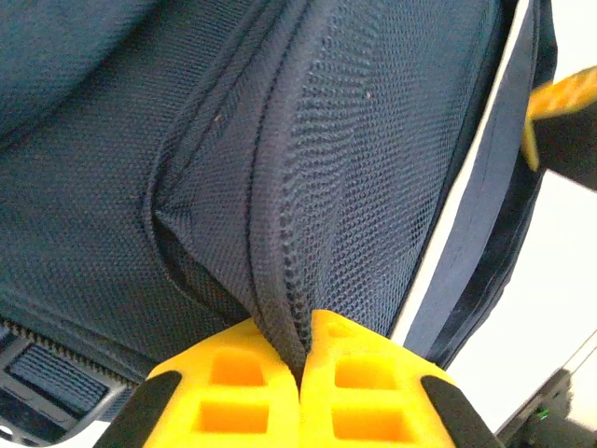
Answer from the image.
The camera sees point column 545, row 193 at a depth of 0.39 m.
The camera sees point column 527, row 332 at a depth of 0.41 m.
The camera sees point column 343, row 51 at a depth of 0.07 m.
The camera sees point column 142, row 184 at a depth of 0.09 m.
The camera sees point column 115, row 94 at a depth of 0.09 m.
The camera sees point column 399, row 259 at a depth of 0.12 m.
